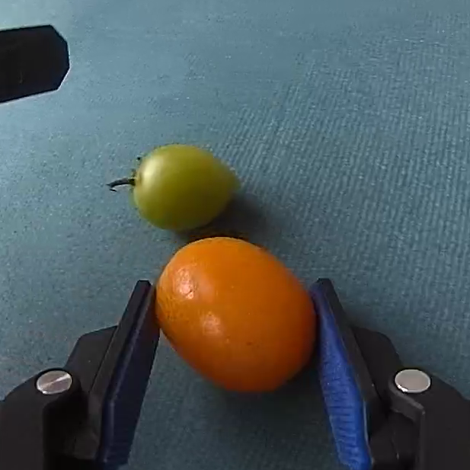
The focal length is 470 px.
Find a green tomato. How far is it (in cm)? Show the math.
Pixel: (180, 183)
Edge pixels: (145, 155), (214, 218)
Size in the image = sqrt((214 - 145)^2 + (218 - 155)^2) = 93 px
True size: about 3.0 cm
Distance from the camera = focal length * true size / size in the image = 470 * 3.0 / 93 = 15.2 cm
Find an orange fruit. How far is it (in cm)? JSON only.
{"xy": [235, 314], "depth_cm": 10.1}
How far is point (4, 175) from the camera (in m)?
0.20
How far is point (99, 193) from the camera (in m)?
0.18
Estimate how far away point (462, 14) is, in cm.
19.2
